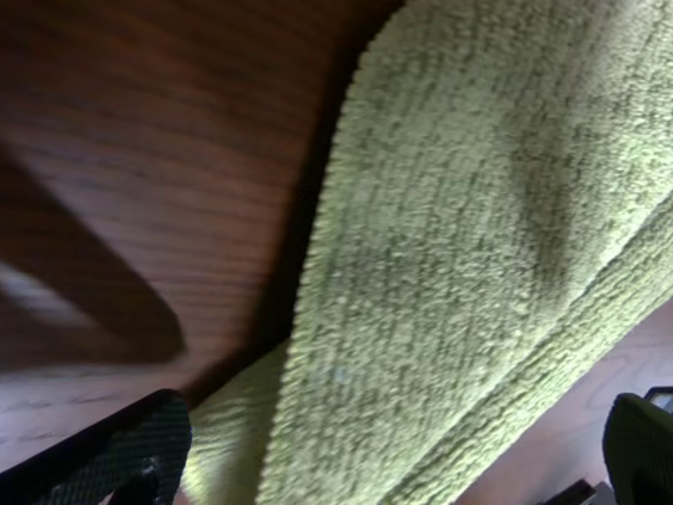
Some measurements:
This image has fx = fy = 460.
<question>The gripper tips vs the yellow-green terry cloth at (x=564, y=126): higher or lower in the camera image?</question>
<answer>lower</answer>
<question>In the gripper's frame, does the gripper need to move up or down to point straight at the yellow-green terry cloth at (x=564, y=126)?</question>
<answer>up</answer>
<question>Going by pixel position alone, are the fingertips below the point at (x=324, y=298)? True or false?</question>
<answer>true</answer>
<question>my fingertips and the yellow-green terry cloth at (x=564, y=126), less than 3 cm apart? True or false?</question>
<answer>false</answer>
